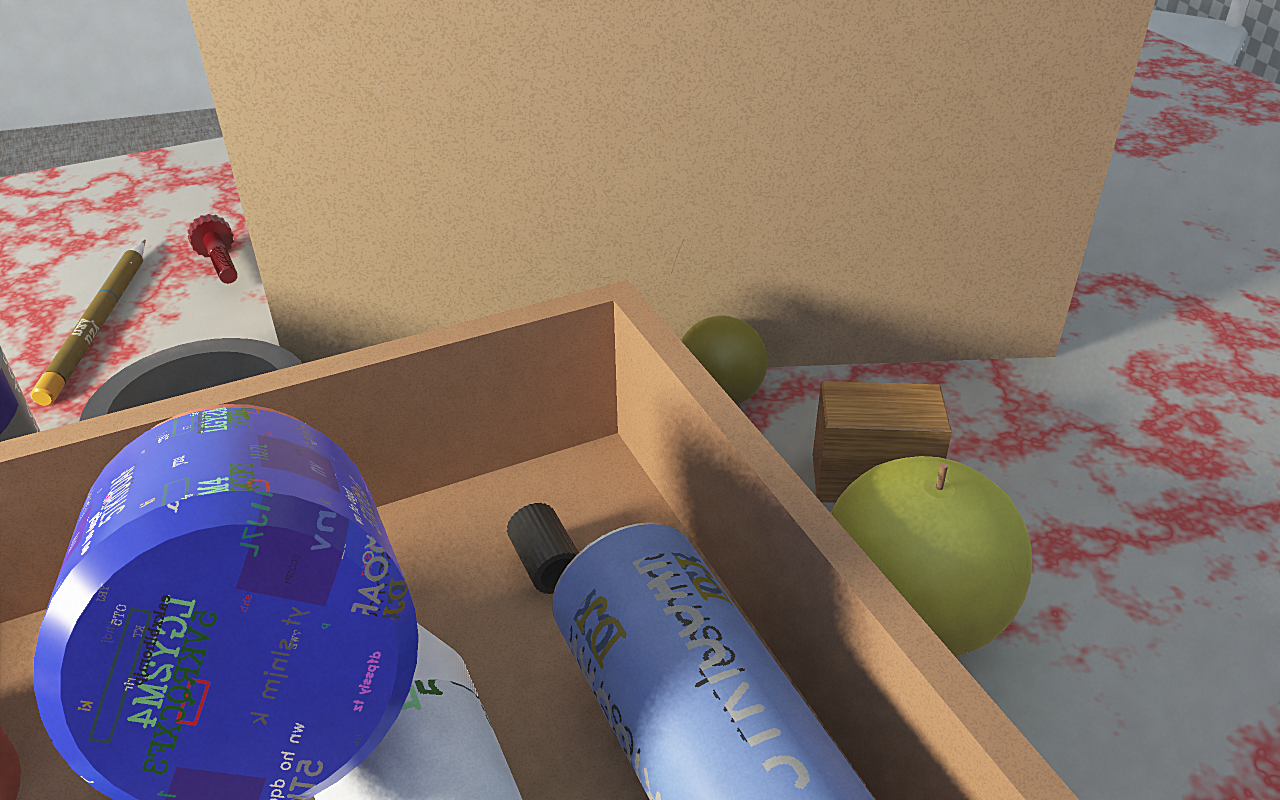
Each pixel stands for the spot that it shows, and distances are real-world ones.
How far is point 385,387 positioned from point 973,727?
0.824ft

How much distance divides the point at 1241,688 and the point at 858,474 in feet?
0.512

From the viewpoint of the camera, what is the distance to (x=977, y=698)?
0.957 feet

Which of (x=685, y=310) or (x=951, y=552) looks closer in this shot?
(x=951, y=552)

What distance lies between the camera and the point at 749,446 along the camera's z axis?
0.374 meters

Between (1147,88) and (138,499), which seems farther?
(1147,88)

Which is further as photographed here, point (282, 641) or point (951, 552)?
point (951, 552)

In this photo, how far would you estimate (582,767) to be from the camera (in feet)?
1.174

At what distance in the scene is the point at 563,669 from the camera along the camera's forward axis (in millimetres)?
389

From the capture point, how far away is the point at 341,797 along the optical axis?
299 mm

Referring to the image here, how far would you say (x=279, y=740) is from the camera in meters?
0.260

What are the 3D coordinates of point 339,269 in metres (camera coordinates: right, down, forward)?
(-0.137, -0.059, 0.490)

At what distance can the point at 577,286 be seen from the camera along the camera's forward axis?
0.502m

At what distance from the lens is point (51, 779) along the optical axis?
35.7 cm

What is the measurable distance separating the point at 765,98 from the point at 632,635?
239mm

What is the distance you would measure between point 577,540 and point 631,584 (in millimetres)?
107

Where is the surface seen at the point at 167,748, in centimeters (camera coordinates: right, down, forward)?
(-11.0, 8.1, 25.1)

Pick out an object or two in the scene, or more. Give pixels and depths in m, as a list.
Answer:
- pen [87,327]: 0.554 m
- jar [225,616]: 0.249 m
